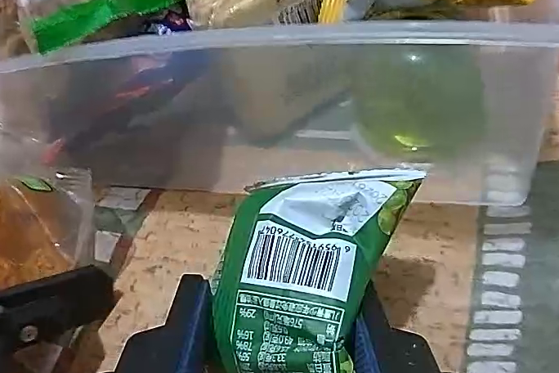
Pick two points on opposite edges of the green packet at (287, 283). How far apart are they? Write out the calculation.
Actual size ≈ 3.2 cm
Edge pixels: (219, 266), (360, 303)
Size in pixels = √((360 − 219)² + (303 − 266)²) = 146 px
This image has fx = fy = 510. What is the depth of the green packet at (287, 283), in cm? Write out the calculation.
Distance = focal length × actual size ÷ size in pixels = 510 × 3.2 ÷ 146 = 11.2 cm
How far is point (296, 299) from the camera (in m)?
0.102
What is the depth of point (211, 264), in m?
0.163
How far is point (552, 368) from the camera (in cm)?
11.0
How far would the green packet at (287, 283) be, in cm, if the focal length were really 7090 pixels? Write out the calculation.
Distance = focal length × actual size ÷ size in pixels = 7090 × 3.2 ÷ 146 = 155.4 cm
